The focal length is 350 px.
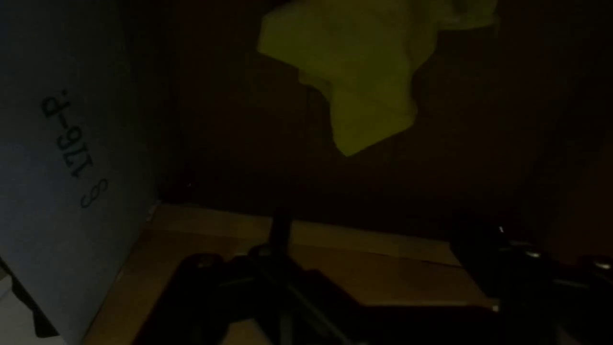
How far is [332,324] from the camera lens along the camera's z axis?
80 mm

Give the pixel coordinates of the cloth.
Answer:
(364, 72)
